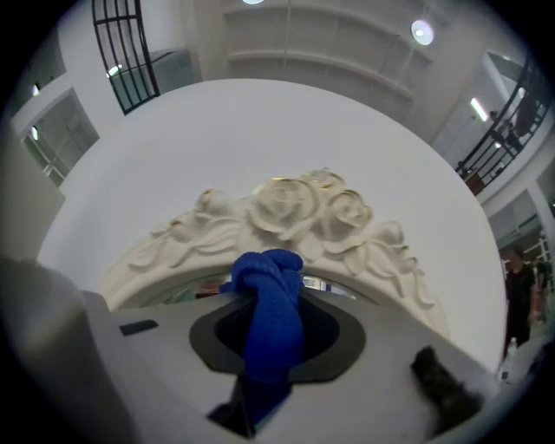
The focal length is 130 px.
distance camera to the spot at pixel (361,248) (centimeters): 7.6
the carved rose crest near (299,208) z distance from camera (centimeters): 8.1
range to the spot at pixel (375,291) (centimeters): 7.6
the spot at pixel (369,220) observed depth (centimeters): 7.7
